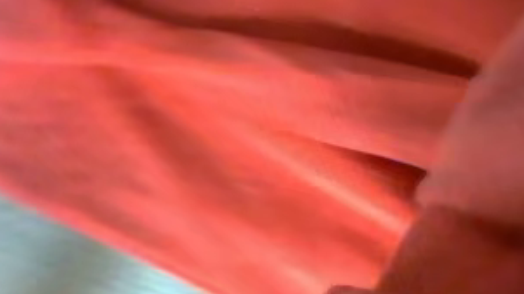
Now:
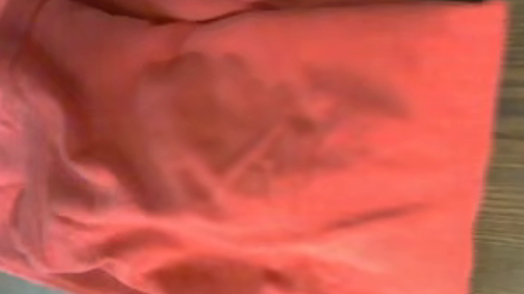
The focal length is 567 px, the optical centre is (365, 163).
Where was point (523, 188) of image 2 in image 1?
out of view
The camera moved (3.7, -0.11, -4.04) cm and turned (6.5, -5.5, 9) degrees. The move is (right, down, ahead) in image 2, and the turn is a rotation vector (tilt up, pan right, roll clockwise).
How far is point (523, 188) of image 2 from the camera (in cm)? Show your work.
In image 1: out of view, so can't triangulate
Depth by eye ≈ 22.5 cm
